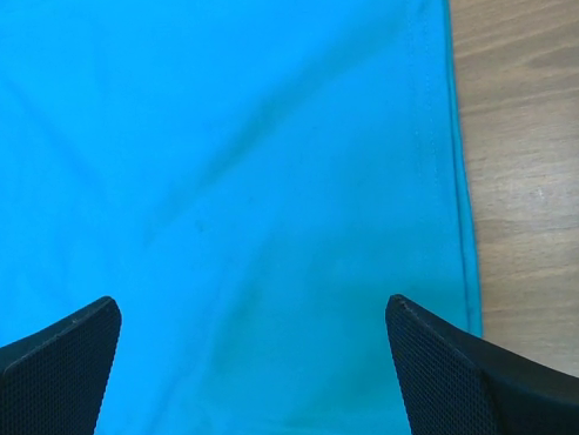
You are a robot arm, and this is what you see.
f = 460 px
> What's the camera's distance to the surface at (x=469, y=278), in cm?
23 centimetres.
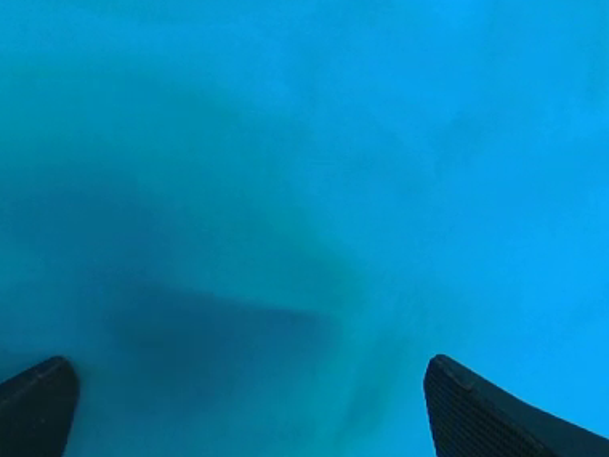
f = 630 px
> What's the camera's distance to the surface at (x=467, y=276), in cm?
19 centimetres.
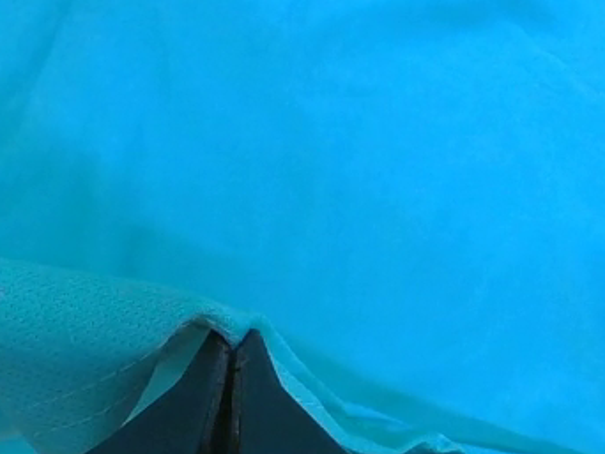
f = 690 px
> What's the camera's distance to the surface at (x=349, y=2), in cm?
30 centimetres.
